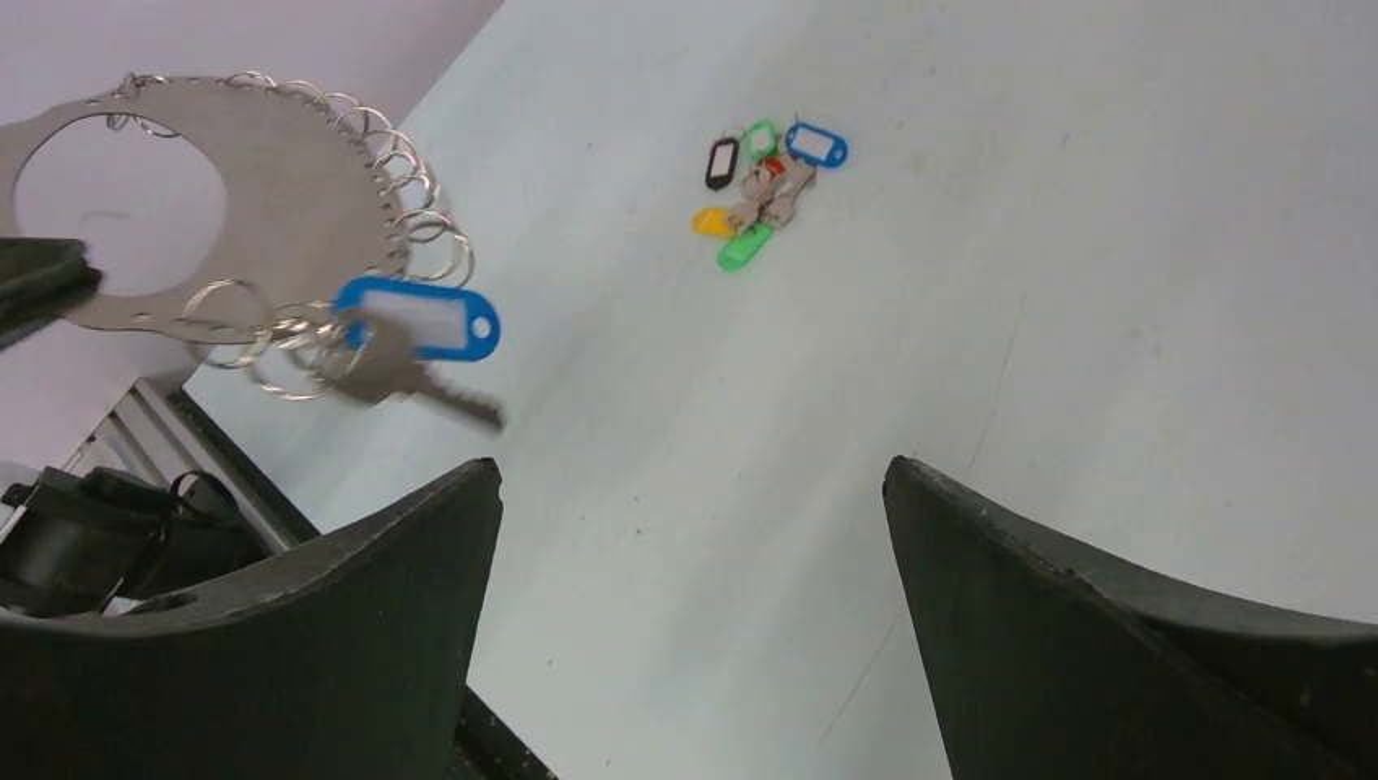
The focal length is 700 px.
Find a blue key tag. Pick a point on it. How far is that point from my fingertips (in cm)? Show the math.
Where the fingertips would meet: at (692, 473), depth: about 14.9 cm
Blue key tag: at (816, 145), depth: about 48.4 cm
Forward = object depth - fingertip depth = 48.4 - 14.9 = 33.5 cm
Right of the fingertips: about 8.5 cm
Down from the fingertips: about -18.9 cm
Distance = sqrt(forward^2 + right^2 + down^2) = sqrt(33.5^2 + 8.5^2 + (-18.9)^2) = 39.4 cm
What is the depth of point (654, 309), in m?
0.486
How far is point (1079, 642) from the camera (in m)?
0.075
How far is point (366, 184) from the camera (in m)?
0.229
